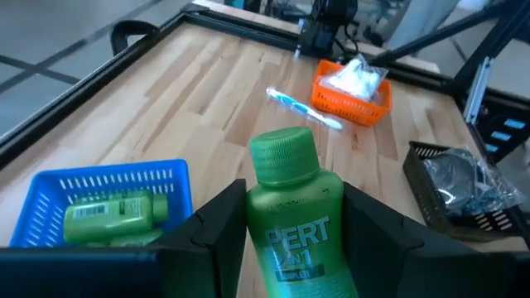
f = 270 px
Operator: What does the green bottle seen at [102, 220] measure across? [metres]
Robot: The green bottle seen at [102, 220]: about 0.039 m.
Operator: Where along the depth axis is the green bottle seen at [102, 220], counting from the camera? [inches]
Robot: About 10.7 in from the camera.
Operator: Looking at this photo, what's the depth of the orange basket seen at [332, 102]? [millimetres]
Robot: Approximately 516 mm.
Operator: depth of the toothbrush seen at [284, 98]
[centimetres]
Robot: Maybe 53.7 cm.
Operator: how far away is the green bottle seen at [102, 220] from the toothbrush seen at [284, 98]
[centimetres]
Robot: Straight line: 37.8 cm.
